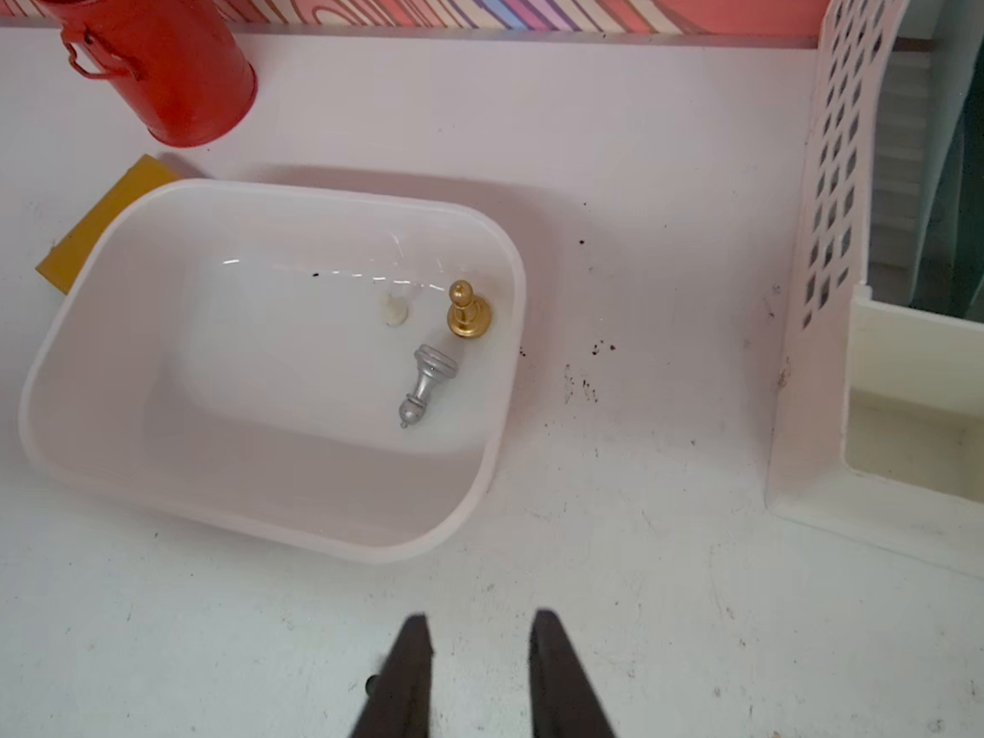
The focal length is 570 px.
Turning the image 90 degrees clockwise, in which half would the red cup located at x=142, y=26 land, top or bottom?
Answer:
Top
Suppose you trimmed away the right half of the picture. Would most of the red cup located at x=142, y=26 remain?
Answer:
Yes
